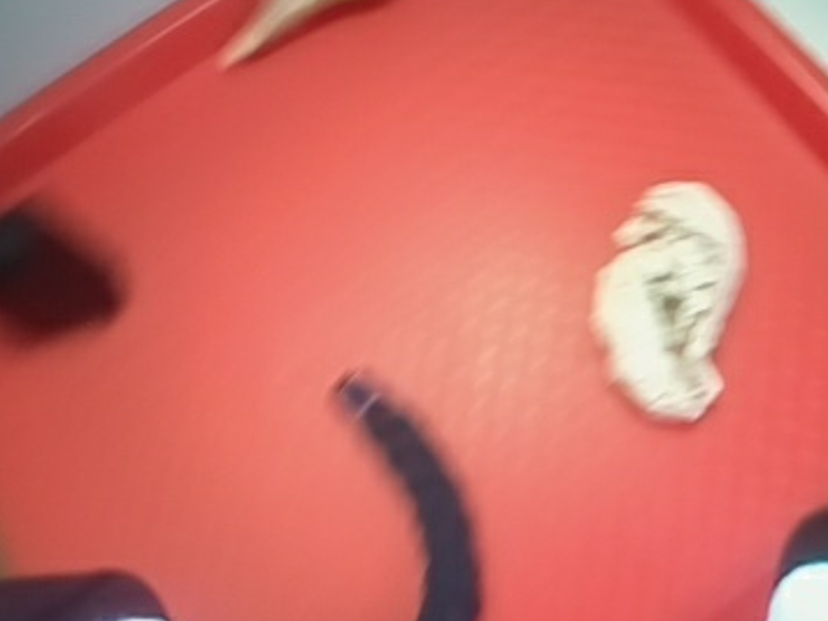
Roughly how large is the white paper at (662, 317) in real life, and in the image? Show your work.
Actual span ≈ 7.8 cm
Opposite edges: (644, 412), (688, 181)
Span in pixels = √((688 - 644)² + (412 - 181)²) = 235 px
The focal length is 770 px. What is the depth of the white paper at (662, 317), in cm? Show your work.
Distance from the camera = focal length × actual span / span in pixels = 770 × 7.8 / 235 = 25.6 cm
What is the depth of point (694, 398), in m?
0.234
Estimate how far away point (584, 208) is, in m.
0.260
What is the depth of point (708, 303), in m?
0.236
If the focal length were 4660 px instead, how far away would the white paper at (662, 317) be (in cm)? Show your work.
Distance from the camera = focal length × actual span / span in pixels = 4660 × 7.8 / 235 = 154.7 cm
